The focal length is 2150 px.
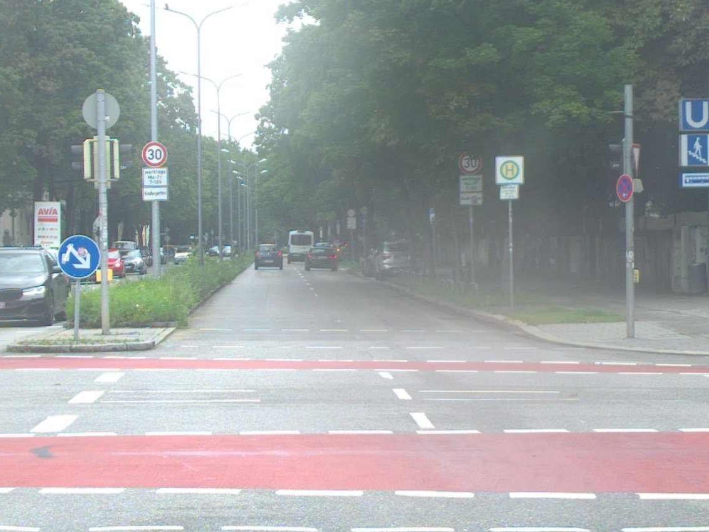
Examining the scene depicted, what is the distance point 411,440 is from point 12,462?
323 cm

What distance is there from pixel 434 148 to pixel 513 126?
11741 millimetres

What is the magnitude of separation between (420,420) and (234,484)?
5029 millimetres

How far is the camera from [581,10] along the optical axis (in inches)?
1870

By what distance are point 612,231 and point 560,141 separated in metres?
19.6

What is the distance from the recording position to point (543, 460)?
15.0 meters

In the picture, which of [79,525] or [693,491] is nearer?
[79,525]

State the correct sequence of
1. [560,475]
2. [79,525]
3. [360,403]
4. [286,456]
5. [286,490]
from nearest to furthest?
[79,525] → [286,490] → [560,475] → [286,456] → [360,403]

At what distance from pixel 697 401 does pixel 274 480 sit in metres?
7.51

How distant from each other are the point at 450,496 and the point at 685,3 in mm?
37832

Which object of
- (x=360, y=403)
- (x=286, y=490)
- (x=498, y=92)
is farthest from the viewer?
(x=498, y=92)

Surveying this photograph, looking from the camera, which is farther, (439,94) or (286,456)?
(439,94)

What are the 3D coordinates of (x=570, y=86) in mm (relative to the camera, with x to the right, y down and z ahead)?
(4864, -4018, 48481)

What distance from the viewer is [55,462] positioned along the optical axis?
14.9 meters

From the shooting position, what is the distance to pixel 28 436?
55.3ft

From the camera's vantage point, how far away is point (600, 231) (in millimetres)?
71566

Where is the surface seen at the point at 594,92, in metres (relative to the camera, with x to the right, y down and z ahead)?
(5.24, -3.76, 47.04)

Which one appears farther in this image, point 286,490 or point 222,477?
point 222,477

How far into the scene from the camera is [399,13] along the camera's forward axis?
47714 millimetres

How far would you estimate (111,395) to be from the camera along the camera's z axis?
21.1 m

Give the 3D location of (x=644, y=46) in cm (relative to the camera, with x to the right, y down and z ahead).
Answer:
(664, -500, 4935)

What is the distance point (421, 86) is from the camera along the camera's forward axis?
49436mm

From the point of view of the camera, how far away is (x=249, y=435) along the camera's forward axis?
16.8m
